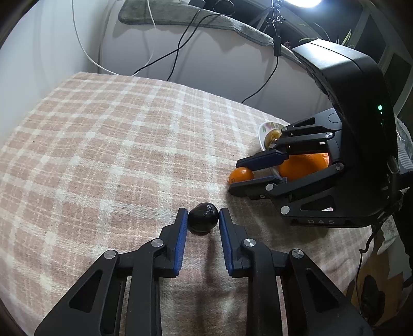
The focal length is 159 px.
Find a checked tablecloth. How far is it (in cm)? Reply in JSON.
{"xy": [108, 144], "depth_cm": 14.7}
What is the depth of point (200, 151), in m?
0.190
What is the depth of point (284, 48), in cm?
32.3
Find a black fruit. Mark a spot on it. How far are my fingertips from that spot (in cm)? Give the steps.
Where the fingertips would meet: at (203, 213), depth: about 13.1 cm
Black fruit: at (203, 216), depth: about 11.4 cm
Forward = object depth - fingertip depth = 11.4 - 13.1 = -1.7 cm
Right of the fingertips: about 0.0 cm
Down from the fingertips: about -0.2 cm
Total distance = sqrt(forward^2 + right^2 + down^2) = sqrt((-1.7)^2 + 0.0^2 + (-0.2)^2) = 1.7 cm
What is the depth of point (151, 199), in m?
0.130
